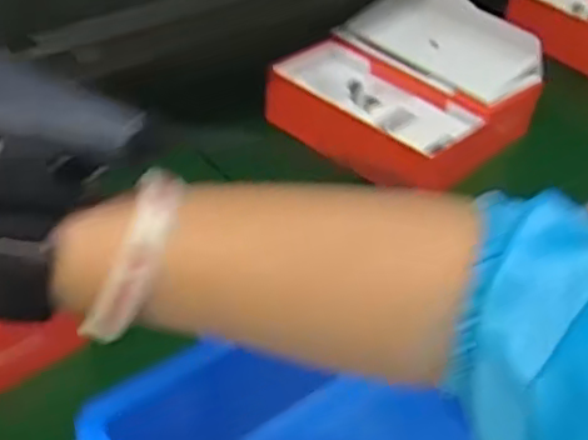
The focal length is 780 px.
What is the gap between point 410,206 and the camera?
0.939 feet

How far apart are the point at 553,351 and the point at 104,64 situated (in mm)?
649

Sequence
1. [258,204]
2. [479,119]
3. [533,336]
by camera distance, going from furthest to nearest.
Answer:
[479,119] → [258,204] → [533,336]

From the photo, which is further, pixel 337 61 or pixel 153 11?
pixel 153 11

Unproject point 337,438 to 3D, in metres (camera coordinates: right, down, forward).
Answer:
(0.025, 0.128, 0.450)

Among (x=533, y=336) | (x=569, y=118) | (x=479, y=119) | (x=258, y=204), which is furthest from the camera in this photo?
(x=569, y=118)

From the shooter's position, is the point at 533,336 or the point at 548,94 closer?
the point at 533,336

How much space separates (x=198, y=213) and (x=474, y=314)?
0.109 meters

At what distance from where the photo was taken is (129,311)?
271mm

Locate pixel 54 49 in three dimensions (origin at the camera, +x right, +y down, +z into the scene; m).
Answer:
(-0.236, -0.168, 0.779)

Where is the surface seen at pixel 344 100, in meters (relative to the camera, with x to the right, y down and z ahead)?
(0.046, -0.108, 0.719)

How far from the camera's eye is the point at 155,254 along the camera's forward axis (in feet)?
0.869

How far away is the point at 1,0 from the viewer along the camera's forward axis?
119.7cm

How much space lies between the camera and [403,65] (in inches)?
27.97

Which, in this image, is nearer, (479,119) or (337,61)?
(479,119)

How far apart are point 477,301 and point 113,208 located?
0.128m

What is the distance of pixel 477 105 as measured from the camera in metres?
0.668

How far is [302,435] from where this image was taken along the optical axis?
17.62 inches

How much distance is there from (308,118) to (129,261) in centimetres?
42.6

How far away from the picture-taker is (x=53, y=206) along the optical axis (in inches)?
10.25

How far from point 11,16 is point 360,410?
98.3 centimetres

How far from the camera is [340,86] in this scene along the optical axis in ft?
2.388

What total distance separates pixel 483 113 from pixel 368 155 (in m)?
0.107
